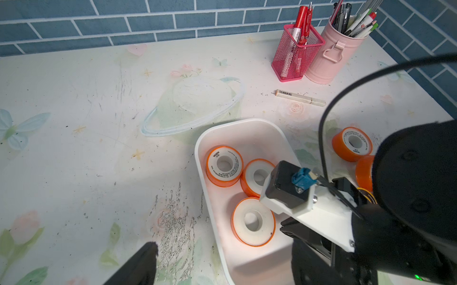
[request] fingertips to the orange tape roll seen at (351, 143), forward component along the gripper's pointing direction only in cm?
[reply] 25.9
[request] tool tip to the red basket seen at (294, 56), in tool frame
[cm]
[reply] right 17.3; up 10.5; forward 38.5
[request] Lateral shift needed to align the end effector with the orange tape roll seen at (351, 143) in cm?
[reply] right 28.2
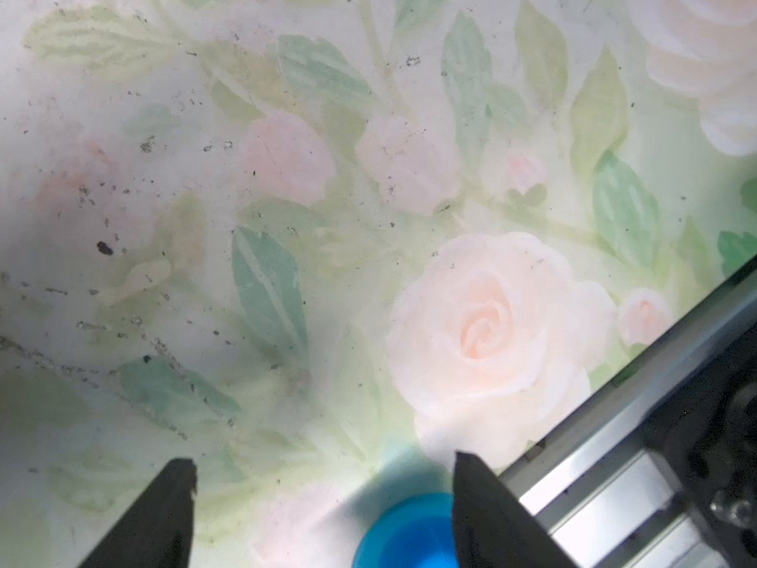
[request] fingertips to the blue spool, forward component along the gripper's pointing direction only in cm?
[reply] 2.1
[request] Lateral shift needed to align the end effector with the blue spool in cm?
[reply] right 3.2
